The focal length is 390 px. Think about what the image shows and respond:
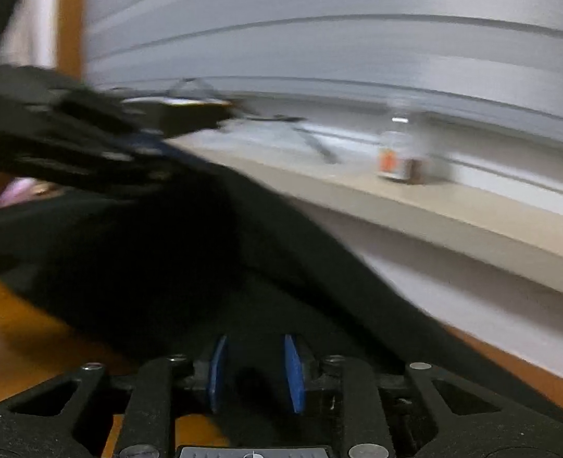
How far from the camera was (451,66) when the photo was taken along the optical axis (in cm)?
35.9

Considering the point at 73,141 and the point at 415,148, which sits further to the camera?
the point at 415,148

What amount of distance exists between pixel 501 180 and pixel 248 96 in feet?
1.255

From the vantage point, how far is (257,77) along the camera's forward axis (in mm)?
551

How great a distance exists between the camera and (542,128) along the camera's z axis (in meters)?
0.306

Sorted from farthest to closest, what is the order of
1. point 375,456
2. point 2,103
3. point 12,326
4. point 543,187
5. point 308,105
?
point 308,105 → point 543,187 → point 12,326 → point 2,103 → point 375,456

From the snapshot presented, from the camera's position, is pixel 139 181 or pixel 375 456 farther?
pixel 139 181

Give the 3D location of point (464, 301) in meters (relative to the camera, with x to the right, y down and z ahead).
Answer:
(0.172, 0.066, 0.333)

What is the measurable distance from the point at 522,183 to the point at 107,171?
386 mm

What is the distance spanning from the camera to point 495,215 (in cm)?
30.3

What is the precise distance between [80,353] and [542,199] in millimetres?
454

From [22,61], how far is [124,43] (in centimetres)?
75.9

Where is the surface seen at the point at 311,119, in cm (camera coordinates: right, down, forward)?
(4.2, -14.9, 51.6)

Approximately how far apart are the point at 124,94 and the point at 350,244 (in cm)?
67.7

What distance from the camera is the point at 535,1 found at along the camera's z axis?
0.899 ft

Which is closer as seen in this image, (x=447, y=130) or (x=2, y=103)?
(x=2, y=103)

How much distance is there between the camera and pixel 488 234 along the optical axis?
10.60 inches

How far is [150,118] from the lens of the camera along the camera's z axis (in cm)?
57.1

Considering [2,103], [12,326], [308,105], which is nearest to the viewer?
[2,103]

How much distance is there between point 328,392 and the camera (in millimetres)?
85

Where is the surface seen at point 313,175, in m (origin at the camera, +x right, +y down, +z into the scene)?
(0.032, -0.054, 0.385)

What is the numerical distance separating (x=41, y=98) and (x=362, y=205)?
0.270 metres

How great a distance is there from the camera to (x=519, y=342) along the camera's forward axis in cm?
29.6
